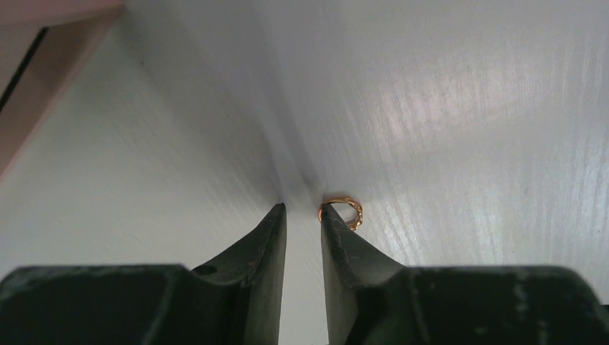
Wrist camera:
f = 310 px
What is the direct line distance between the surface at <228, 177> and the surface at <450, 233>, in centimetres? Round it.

Around 11 cm.

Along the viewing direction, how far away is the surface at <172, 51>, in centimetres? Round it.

Around 11 cm.

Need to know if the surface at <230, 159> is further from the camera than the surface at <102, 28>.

Yes.

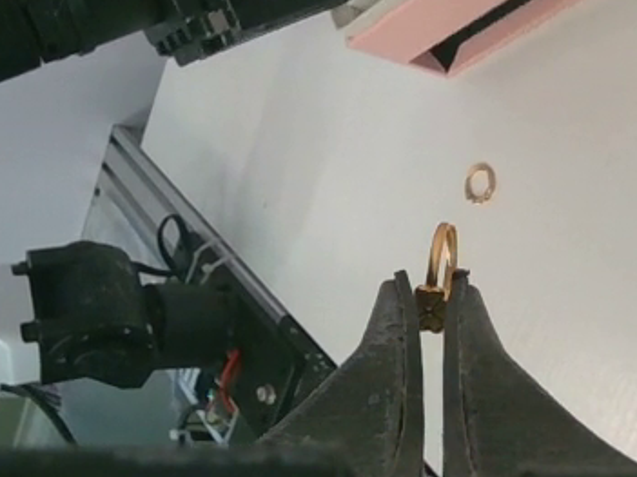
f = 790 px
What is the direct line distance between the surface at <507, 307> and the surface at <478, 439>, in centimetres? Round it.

Around 34 cm.

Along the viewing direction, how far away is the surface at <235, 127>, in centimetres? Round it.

Around 65 cm.

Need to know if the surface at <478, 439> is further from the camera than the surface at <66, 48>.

No.

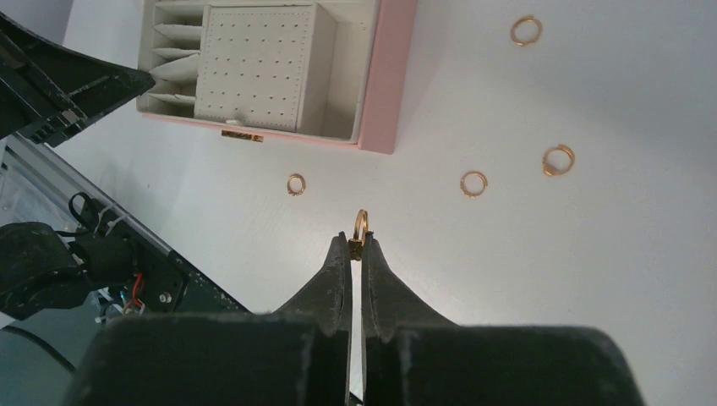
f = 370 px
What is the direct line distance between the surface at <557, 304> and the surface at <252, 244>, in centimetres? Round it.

Around 30 cm.

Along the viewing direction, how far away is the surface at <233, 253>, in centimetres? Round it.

Around 41 cm.

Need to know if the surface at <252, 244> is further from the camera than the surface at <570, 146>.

Yes.

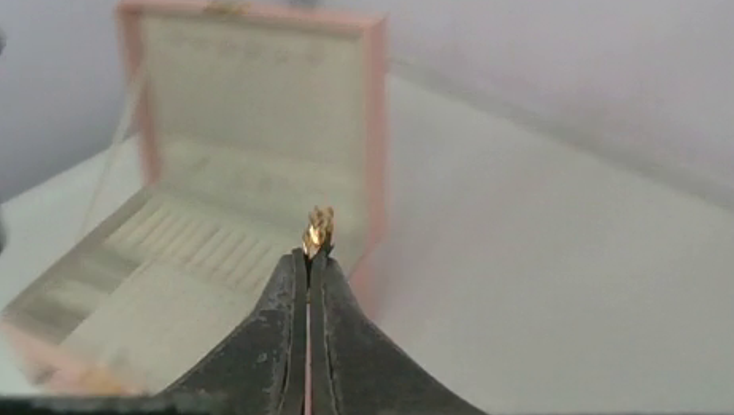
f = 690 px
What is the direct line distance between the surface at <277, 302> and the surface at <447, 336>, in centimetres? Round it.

Around 45 cm.

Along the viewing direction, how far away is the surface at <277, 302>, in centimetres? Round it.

Around 11 cm.

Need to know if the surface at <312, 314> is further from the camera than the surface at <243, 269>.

No.

